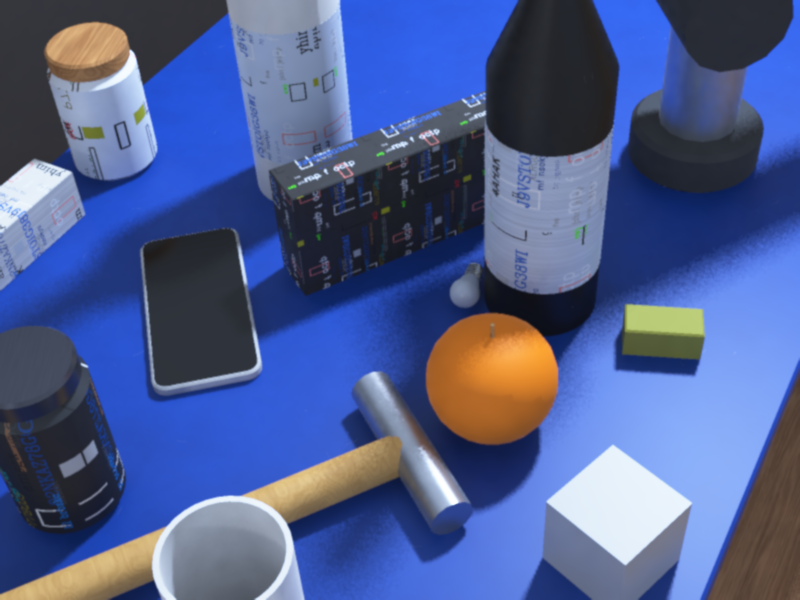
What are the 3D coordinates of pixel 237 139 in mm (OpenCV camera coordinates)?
(-132, -130, 935)

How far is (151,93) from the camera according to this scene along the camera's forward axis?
0.987 m

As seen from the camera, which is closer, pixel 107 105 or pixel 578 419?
pixel 578 419

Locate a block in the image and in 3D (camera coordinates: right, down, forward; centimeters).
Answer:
[663,331], at (16.7, 2.0, 73.2)

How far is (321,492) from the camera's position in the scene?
660 millimetres

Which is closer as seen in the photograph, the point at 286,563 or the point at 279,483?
the point at 286,563

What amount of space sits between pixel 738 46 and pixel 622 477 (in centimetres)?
32.9

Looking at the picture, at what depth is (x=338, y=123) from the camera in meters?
0.835

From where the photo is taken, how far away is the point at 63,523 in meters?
0.659

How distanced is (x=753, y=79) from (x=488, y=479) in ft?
1.527

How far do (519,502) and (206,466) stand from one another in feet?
0.625

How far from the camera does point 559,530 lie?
2.015 feet

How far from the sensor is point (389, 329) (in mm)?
777

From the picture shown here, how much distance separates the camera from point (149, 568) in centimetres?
63.2

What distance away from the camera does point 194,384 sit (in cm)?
74.1

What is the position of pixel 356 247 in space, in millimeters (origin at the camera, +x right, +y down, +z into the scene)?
(-30, -36, 797)

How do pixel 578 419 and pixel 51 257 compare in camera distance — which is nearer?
pixel 578 419

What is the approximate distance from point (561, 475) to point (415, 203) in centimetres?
22.2
